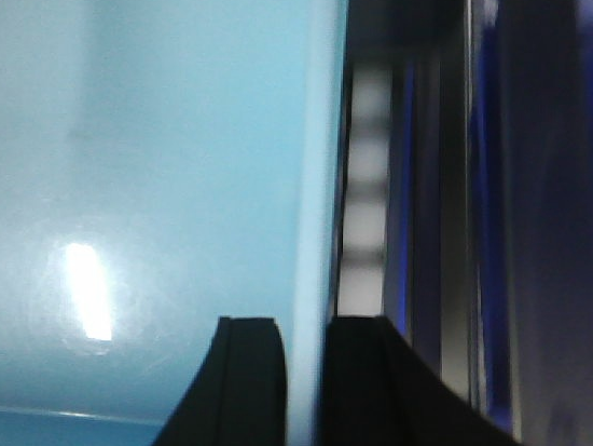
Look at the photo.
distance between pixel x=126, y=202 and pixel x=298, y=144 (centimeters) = 7
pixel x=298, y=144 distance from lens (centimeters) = 21
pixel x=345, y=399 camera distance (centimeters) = 8
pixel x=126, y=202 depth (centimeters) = 20
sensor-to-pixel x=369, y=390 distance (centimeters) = 9
